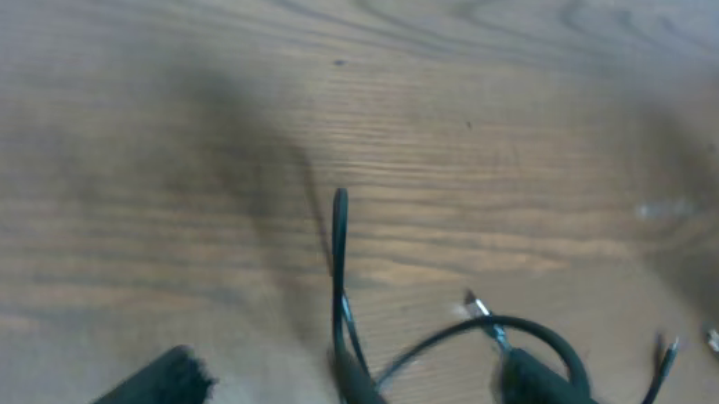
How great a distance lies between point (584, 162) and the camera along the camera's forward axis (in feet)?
1.377

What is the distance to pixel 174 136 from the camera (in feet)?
0.943

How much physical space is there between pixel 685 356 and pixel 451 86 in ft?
1.019

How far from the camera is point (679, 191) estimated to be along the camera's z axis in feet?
1.501

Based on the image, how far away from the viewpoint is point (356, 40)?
36.7 centimetres

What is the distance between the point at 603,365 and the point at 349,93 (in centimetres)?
29.4

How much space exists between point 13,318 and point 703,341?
525 millimetres

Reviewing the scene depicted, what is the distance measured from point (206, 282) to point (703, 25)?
2.206 ft

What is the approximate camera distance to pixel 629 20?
523mm

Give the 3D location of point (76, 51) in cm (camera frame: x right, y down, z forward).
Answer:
(-17.9, -9.5, 28.2)

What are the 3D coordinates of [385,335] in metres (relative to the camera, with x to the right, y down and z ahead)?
(0.017, 0.089, 0.296)

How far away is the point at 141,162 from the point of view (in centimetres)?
27.4

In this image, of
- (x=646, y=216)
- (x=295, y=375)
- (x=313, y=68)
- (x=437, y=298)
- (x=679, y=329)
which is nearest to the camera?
(x=295, y=375)

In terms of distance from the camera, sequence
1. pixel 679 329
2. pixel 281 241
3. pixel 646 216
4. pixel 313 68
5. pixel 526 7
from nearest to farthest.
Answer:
pixel 281 241 → pixel 313 68 → pixel 679 329 → pixel 646 216 → pixel 526 7

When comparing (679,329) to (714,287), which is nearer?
(679,329)

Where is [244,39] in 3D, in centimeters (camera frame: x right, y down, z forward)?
(-8.4, -11.8, 32.9)

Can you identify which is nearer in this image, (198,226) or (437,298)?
(198,226)

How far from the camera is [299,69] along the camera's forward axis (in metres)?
0.338

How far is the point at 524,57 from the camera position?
436mm

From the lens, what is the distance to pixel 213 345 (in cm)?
25.6

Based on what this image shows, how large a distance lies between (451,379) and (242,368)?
140 mm

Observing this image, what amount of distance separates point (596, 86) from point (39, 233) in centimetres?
49.1

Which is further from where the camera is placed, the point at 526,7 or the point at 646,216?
the point at 526,7
